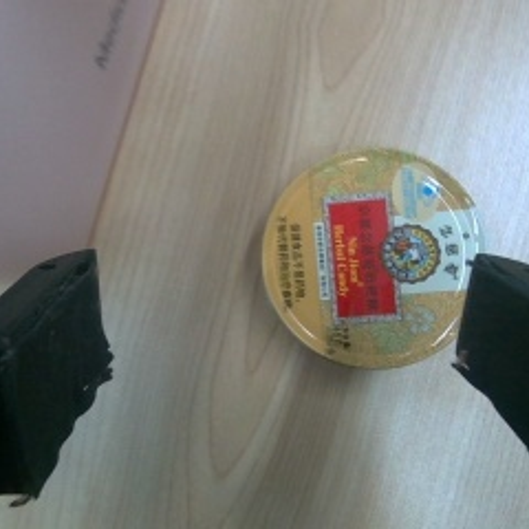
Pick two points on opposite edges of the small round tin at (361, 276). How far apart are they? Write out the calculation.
Real span ≈ 6.8 cm
Edge pixels: (336, 360), (399, 150)
Apparent span = √((399 - 336)² + (360 - 150)²) = 219 px
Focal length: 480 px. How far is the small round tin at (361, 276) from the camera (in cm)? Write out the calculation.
Distance from the camera = focal length · real span / apparent span = 480 · 6.8 / 219 = 14.9 cm
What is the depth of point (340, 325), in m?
0.15
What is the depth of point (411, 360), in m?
0.14
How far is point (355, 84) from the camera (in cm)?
17.8
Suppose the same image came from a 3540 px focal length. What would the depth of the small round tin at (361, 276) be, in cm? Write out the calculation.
Distance from the camera = focal length · real span / apparent span = 3540 · 6.8 / 219 = 109.9 cm
